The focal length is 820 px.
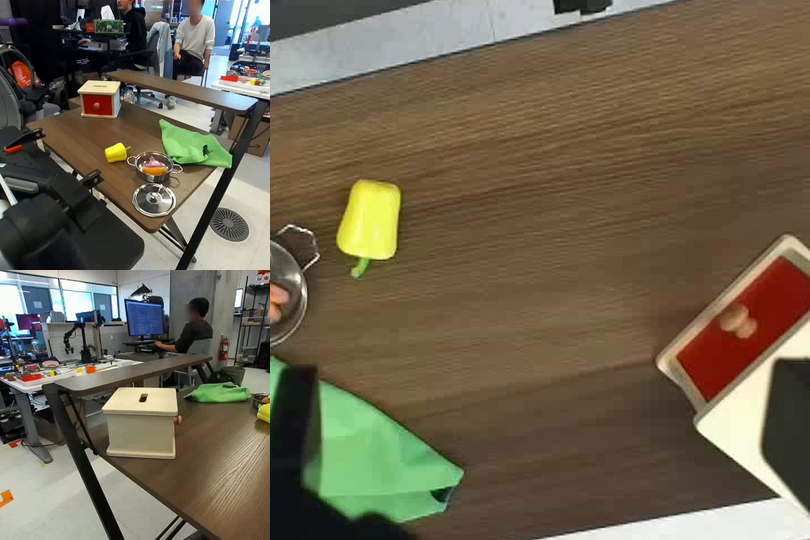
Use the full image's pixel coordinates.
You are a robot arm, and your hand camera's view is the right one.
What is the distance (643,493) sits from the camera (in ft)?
2.480

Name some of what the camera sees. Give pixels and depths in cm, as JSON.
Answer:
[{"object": "silver pot", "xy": [284, 268], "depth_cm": 63.6}, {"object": "green cloth", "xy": [374, 458], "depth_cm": 68.7}, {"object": "yellow pepper", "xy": [371, 219], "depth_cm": 58.7}]

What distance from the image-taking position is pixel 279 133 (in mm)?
607

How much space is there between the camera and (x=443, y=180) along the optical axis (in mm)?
635

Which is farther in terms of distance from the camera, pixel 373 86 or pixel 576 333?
pixel 576 333

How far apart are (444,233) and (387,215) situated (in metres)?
0.070

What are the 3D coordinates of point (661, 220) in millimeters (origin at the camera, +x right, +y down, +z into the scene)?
(92, -38, 666)

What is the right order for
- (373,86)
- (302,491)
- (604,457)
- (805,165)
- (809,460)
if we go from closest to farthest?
(302,491), (809,460), (373,86), (805,165), (604,457)

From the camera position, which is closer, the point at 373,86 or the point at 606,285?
the point at 373,86

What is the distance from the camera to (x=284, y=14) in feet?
1.873

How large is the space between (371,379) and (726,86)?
0.362 metres

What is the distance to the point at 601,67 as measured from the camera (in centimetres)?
61.7

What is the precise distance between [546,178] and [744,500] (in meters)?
0.352

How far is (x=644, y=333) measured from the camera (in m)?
0.700

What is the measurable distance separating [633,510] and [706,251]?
0.826 feet

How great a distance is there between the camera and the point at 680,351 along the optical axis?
26.88 inches

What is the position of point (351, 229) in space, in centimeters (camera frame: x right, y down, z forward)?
(-13.9, -3.0, 59.3)

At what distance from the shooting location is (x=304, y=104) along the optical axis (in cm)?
60.2
